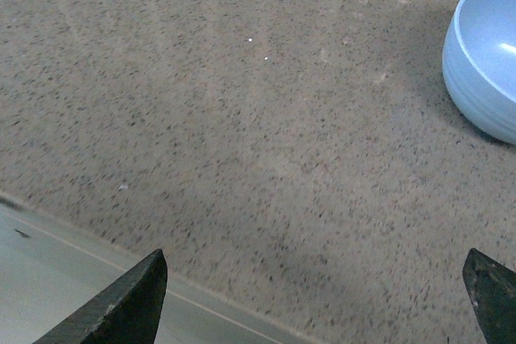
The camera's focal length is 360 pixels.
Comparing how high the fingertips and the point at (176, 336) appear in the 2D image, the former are higher.
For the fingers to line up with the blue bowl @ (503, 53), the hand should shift 7.0 inches right.
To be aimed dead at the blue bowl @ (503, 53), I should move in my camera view up.
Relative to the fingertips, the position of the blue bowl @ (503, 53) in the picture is higher.
